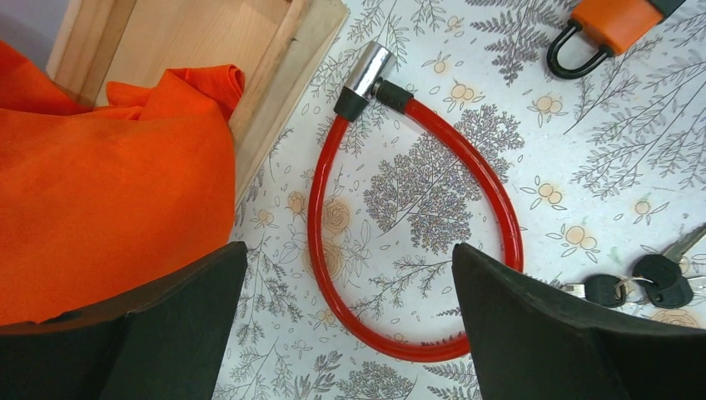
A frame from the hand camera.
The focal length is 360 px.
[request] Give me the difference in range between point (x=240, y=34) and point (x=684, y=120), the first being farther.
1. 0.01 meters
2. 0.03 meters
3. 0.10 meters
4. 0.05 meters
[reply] 3.
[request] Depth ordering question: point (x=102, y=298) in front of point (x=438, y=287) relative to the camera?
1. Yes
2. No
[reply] 1.
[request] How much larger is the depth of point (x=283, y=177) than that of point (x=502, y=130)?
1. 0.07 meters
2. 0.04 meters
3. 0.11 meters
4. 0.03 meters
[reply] 1.
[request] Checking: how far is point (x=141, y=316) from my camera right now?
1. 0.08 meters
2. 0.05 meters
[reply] 1.
